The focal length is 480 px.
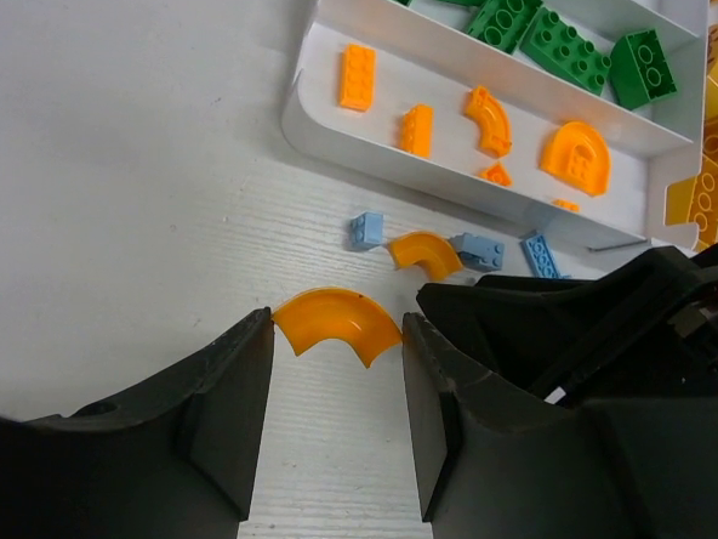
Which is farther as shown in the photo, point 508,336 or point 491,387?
point 508,336

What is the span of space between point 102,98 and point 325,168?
4.28 inches

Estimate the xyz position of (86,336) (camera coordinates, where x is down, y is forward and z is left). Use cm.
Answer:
(2.9, 20.4, 11.8)

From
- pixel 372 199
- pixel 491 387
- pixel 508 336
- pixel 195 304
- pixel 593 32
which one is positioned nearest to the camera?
pixel 491 387

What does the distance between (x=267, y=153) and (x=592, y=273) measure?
0.223 meters

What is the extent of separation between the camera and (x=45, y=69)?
21.0 cm

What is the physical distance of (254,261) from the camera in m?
0.234

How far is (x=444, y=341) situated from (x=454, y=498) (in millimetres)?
44

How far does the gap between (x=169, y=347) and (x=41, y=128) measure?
0.365ft

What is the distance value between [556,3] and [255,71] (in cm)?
21.3

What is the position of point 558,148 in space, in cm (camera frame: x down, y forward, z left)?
(-7.7, 29.9, -12.7)

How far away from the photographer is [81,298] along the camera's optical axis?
20.6 centimetres

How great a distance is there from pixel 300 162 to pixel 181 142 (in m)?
0.058

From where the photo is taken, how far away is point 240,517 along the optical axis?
0.107 metres

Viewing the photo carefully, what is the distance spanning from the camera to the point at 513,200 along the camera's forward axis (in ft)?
0.840

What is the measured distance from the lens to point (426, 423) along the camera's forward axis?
4.07 inches

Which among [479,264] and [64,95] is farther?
[479,264]

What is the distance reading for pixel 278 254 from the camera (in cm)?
23.8

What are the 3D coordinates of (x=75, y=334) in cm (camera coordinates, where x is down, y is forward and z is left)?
(2.8, 20.3, 12.2)

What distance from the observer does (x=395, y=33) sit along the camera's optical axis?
259 mm

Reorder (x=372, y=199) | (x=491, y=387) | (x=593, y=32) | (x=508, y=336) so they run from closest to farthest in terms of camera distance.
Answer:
(x=491, y=387), (x=508, y=336), (x=372, y=199), (x=593, y=32)

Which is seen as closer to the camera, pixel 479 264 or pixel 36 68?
pixel 36 68

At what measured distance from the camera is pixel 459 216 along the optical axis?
10.97 inches
